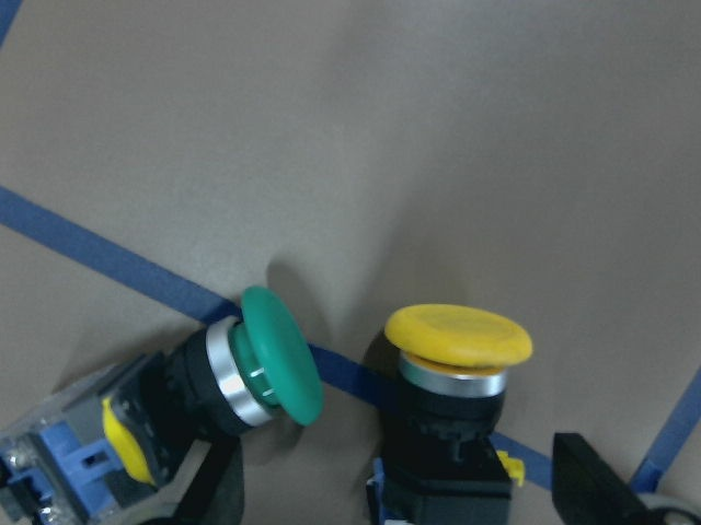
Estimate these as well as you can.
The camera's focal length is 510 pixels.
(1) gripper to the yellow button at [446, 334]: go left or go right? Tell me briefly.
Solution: Right, no doubt.
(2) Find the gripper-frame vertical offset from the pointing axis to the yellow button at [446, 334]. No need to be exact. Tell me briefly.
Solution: Approximately 4 cm up.
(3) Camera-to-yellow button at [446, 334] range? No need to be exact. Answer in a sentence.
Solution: I'd say 14 cm.
